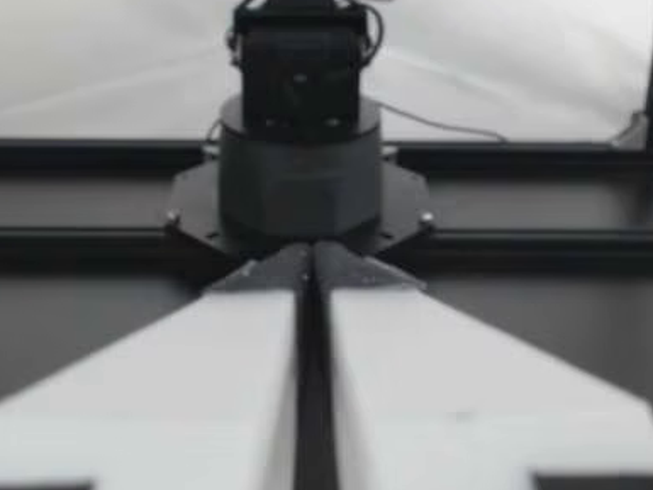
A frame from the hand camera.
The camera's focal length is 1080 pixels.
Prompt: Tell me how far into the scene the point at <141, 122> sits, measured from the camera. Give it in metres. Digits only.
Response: 1.019

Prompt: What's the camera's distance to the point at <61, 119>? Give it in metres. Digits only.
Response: 1.006

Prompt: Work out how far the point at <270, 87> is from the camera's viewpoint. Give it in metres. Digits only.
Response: 0.714

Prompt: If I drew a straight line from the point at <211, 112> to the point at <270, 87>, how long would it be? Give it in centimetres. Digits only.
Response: 32.0

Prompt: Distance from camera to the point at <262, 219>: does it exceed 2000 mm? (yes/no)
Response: no

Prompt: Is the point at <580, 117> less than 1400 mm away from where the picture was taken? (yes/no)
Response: yes

